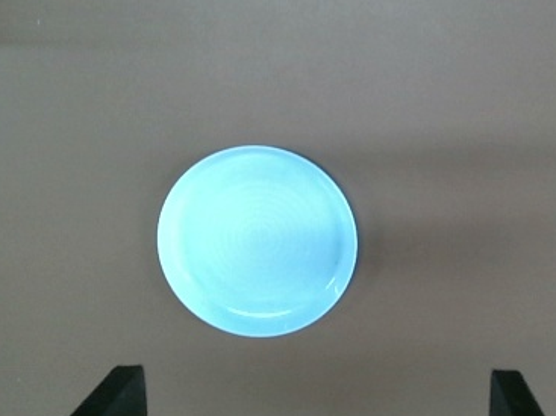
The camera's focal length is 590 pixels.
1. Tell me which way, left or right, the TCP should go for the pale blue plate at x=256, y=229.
left
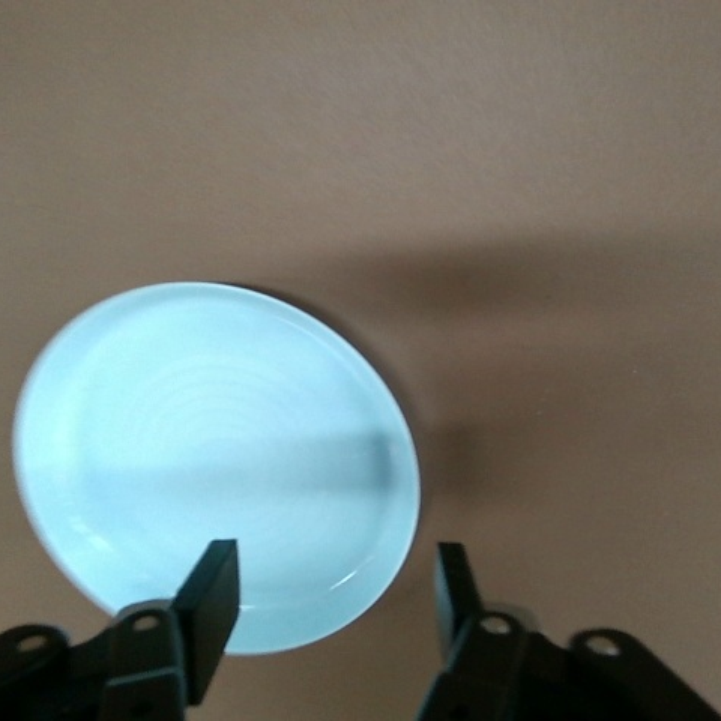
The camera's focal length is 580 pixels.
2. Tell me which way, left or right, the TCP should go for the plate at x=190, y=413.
left
